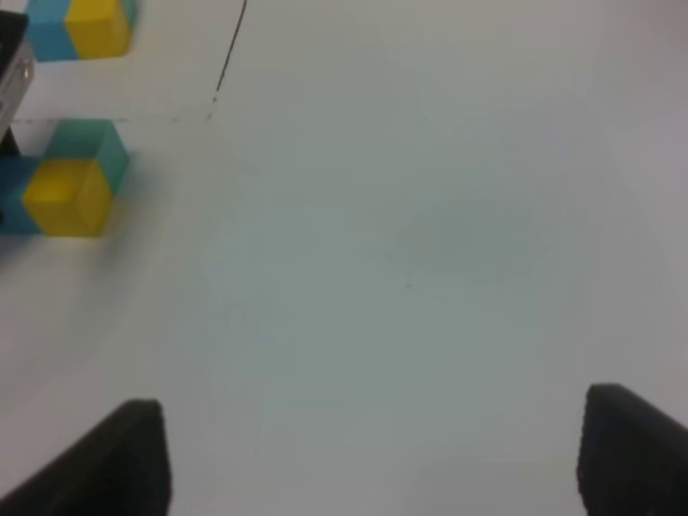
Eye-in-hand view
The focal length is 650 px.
end effector tip to the blocks @ (66, 197) distance: 36.3 cm
